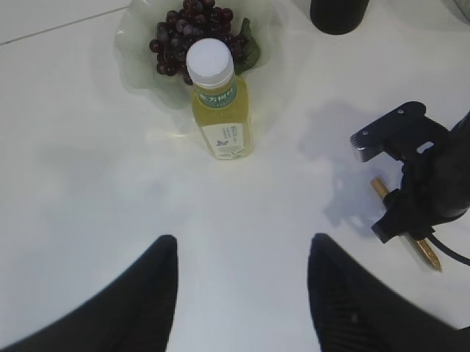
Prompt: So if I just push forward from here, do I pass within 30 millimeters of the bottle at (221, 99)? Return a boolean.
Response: true

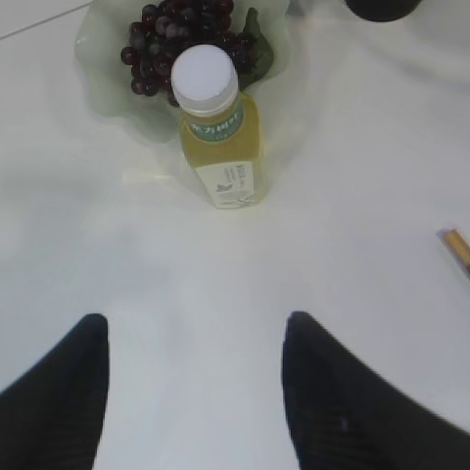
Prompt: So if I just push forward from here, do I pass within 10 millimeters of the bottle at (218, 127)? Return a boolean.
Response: false

